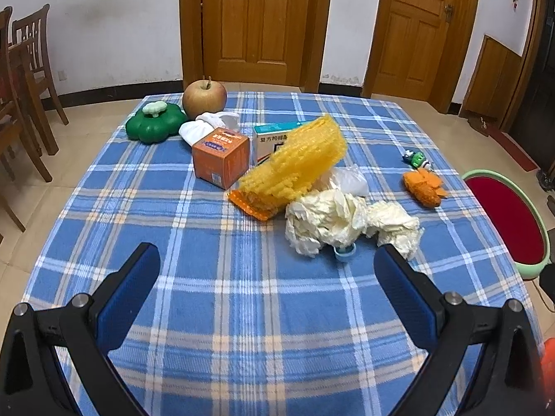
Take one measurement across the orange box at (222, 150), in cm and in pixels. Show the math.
Actual span ~ 6.2 cm
Edge pixels: (209, 181), (232, 130)
Apparent span = sqrt((232 - 209)**2 + (181 - 130)**2) = 56 px
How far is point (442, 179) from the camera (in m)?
0.31
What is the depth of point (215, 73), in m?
1.93
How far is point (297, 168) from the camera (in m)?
0.19
